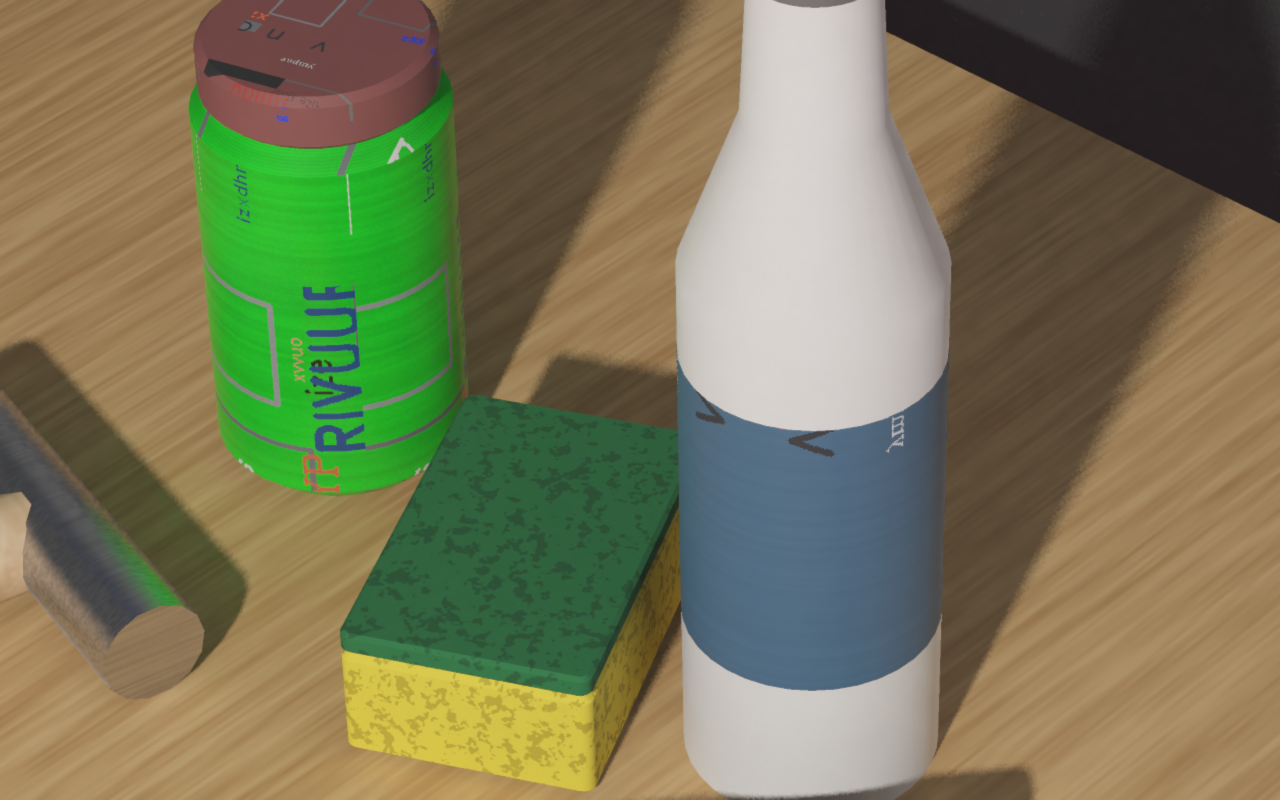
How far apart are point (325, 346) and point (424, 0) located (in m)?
0.24

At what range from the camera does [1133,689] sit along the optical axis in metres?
1.11

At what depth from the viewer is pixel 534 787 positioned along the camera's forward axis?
109.0 centimetres

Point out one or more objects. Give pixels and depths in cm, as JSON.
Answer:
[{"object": "jar", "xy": [329, 238], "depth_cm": 111.9}]

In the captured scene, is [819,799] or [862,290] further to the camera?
[819,799]

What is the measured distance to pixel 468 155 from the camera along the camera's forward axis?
1.29 metres

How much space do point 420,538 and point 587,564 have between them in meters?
0.04

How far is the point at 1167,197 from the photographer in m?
1.27

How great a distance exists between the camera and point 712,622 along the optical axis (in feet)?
3.47

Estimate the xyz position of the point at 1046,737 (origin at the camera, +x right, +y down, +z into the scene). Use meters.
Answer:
(0.096, 0.079, 1.101)

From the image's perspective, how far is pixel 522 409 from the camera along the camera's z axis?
3.749 ft

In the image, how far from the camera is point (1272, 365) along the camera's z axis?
1.21 meters

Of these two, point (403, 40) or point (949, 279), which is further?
point (403, 40)

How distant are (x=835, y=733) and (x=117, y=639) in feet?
0.57

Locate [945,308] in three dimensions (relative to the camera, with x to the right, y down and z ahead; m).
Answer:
(0.066, -0.020, 1.014)

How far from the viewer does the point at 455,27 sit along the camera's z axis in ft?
4.40

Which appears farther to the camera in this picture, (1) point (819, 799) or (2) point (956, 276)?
(2) point (956, 276)

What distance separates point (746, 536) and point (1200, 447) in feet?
0.64
